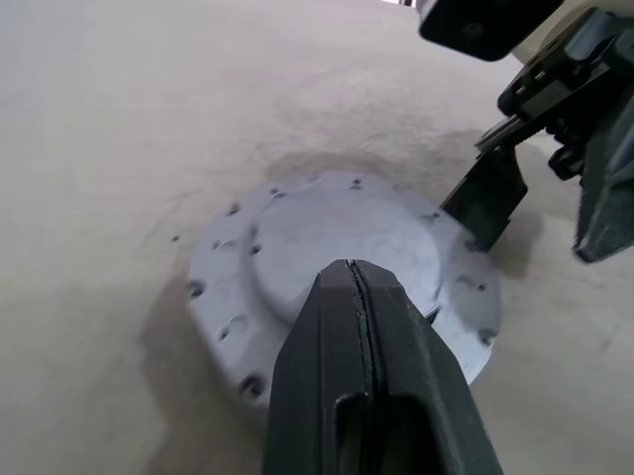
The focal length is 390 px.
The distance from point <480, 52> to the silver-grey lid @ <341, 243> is 10.3 cm.
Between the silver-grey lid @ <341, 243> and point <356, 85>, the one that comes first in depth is the silver-grey lid @ <341, 243>.
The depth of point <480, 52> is 15.4 cm.
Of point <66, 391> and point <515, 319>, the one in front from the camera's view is point <66, 391>.
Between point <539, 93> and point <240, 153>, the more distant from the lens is point <240, 153>.
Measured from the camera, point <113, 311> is 12.6 cm away.
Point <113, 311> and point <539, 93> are 16.6 cm apart.
